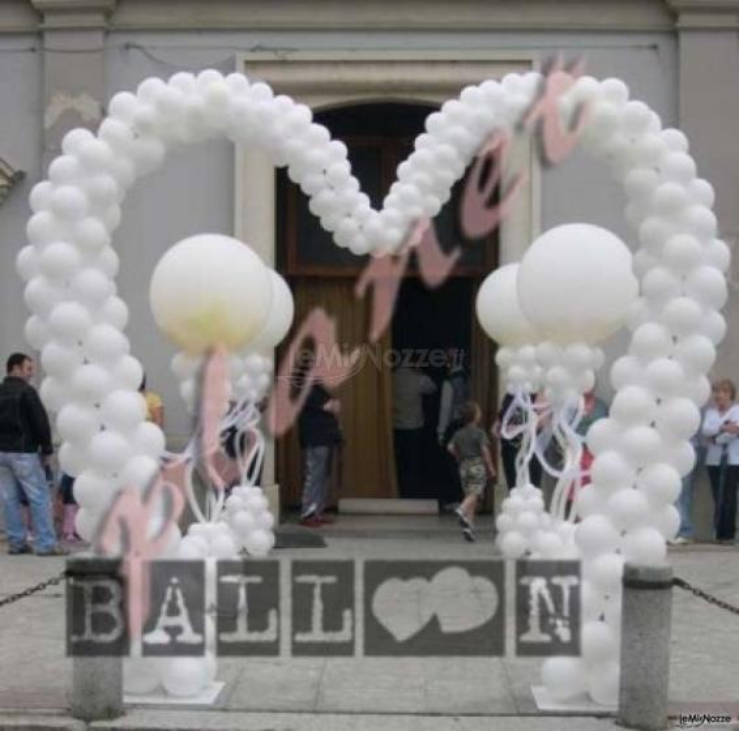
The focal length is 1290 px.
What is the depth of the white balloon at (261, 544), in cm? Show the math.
Endpoints: (244, 543), (274, 543)
Actual size ≈ 26.0 cm
Apparent size = 274 - 244 = 30 px
Depth = focal length * actual size / apparent size = 1290 * 26.0 / 30 = 1118.0 cm
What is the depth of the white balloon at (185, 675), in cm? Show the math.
Endpoints: (161, 680), (210, 680)
Actual size ≈ 26.4 cm
Apparent size = 210 - 161 = 49 px
Depth = focal length * actual size / apparent size = 1290 * 26.4 / 49 = 695.0 cm
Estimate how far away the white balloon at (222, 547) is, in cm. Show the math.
Endpoints: (209, 549), (238, 549)
Actual size ≈ 19.8 cm
Apparent size = 238 - 209 = 29 px
Depth = focal length * actual size / apparent size = 1290 * 19.8 / 29 = 880.8 cm
